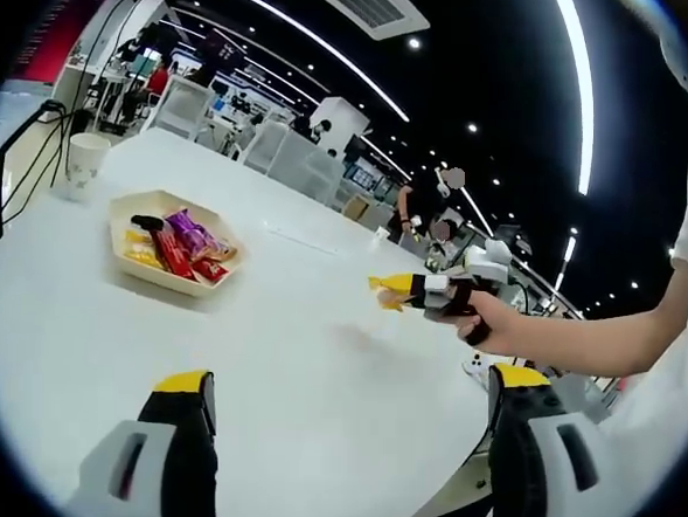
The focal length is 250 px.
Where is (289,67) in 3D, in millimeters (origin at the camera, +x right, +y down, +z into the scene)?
(-1325, -4520, 4445)

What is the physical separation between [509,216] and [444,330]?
5.184 m

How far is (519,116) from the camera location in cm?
222.7

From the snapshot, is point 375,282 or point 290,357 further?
point 375,282

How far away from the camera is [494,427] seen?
0.218 feet

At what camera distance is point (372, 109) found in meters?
4.877

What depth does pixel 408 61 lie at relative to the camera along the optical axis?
264.8 centimetres

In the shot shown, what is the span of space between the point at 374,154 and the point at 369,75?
2.076m

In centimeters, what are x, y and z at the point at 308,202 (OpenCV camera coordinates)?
(-16.4, -25.9, 112.4)

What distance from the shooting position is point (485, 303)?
0.904 ft

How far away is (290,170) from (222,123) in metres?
1.779

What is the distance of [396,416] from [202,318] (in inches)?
10.33

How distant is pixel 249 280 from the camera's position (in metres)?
0.345

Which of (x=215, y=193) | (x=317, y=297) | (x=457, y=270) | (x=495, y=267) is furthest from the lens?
(x=215, y=193)

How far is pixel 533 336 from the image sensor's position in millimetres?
227

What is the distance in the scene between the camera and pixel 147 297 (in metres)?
0.192

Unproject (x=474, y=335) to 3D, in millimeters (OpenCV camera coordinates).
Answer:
(174, 102, 284)

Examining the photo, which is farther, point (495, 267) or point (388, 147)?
point (388, 147)

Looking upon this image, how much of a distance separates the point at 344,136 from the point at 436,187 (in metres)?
3.956

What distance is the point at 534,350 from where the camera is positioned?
0.223 meters

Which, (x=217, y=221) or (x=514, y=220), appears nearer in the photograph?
(x=217, y=221)

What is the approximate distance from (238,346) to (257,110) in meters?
6.362

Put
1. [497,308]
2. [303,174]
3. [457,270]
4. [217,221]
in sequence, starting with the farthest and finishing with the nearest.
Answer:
[303,174]
[217,221]
[457,270]
[497,308]
